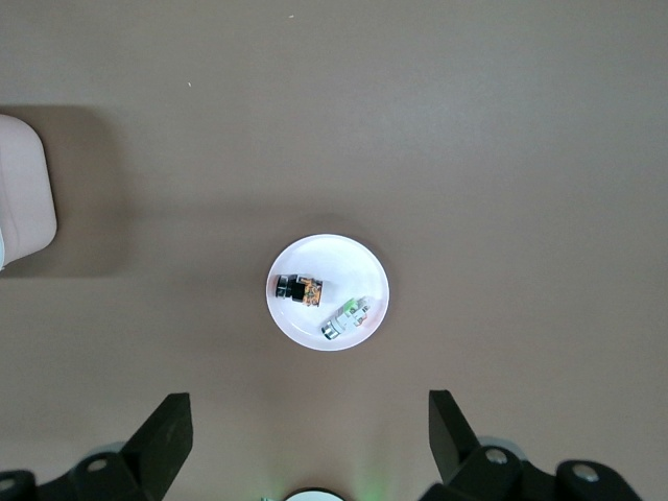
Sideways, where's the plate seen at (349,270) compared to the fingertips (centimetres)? Right by 3.4 cm
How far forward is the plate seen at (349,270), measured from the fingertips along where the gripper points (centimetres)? 44.2 cm
